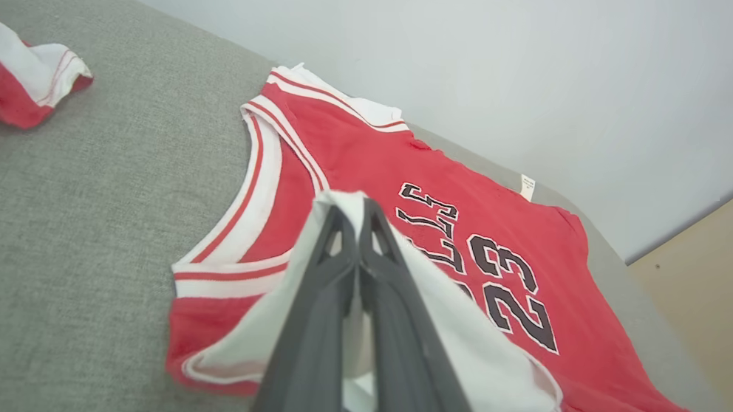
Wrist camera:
Which is the closer of the two, the surface at x=141, y=355 or the surface at x=80, y=136?
surface at x=141, y=355
When you look at this photo, can you tell me which of the two, the surface at x=270, y=156 or the surface at x=713, y=237, is positioned farther away from the camera that took it?
surface at x=713, y=237
The surface at x=713, y=237 is how far from the surface at x=141, y=355 in centimetres? Just the number.
131.4
distance from camera to the surface at x=244, y=39 in centimetres? Just the number.
52.4
Distance of the surface at x=107, y=182 from the lens in centimetres? Just the number.
17.1
